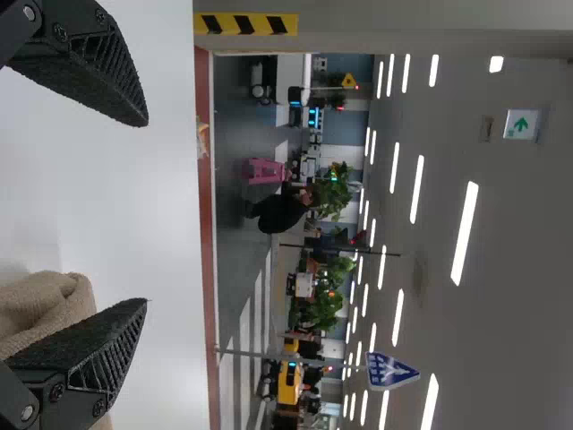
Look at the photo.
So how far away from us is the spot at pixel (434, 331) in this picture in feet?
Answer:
17 ft.
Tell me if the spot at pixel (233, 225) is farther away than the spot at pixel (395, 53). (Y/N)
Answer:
Y.
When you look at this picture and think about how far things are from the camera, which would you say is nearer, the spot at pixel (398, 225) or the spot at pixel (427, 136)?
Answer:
The spot at pixel (427, 136).
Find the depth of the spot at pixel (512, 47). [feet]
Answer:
7 ft.
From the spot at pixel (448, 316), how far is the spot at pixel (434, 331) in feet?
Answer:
2 ft.
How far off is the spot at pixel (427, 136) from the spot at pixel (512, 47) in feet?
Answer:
13 ft.
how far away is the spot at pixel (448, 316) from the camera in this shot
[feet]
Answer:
15 ft.
